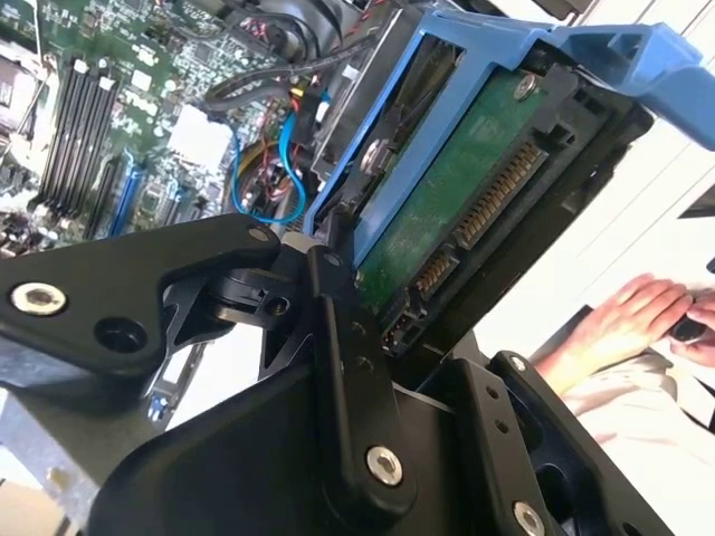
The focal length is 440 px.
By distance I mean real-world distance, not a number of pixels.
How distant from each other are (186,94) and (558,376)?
2.046ft

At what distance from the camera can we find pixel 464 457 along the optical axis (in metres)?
0.08

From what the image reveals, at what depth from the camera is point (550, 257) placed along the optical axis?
1.537ft

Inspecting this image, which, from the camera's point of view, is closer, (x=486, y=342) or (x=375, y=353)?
(x=375, y=353)

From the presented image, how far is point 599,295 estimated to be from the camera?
60.3 centimetres

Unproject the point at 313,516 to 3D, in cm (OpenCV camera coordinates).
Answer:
(-0.6, 3.5, 6.1)

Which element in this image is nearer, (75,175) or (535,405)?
(535,405)

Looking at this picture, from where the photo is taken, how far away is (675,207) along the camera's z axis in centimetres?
44.1

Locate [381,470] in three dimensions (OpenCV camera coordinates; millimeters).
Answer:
(4, 30, 64)

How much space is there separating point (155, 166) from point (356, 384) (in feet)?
1.27

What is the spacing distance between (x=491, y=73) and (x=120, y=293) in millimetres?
100

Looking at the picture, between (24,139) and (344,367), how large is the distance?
17.42 inches

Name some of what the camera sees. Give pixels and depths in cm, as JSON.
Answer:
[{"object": "disk", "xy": [458, 191], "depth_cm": 10.7}]

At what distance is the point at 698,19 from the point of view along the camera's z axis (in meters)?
0.35

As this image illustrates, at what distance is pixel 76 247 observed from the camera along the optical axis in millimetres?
76

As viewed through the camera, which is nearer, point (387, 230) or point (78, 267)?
point (78, 267)

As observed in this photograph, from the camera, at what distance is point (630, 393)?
0.78m

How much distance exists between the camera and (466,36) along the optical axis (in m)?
0.13
